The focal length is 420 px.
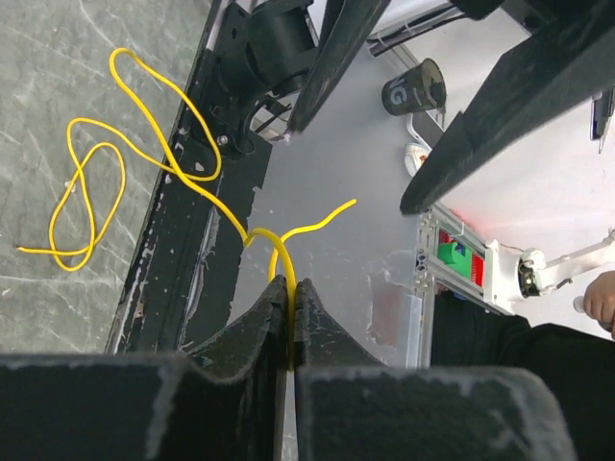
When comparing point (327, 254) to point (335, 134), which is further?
point (335, 134)

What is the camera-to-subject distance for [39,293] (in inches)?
13.68

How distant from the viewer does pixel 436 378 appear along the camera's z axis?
0.109 ft

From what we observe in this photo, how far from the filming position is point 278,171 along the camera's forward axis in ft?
1.813

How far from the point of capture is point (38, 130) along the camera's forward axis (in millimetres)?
361

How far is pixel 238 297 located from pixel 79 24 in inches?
12.59

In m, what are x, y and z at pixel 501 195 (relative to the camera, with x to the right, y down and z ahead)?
(0.895, -0.162, 1.902)

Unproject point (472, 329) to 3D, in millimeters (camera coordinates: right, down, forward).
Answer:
(379, 228, 945)

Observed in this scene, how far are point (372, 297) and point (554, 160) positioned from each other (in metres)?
1.257

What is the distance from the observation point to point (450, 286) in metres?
0.850

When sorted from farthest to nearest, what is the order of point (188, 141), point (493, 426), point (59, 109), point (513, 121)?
point (188, 141) → point (59, 109) → point (513, 121) → point (493, 426)

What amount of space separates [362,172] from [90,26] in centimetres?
42.8

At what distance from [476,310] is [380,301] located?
0.398 meters

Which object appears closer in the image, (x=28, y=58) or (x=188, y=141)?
(x=28, y=58)

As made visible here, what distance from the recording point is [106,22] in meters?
0.415

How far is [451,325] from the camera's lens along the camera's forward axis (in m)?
0.896

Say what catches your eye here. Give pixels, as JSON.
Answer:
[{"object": "yellow cable", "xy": [289, 264]}]

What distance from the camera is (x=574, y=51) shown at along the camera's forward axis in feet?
0.358
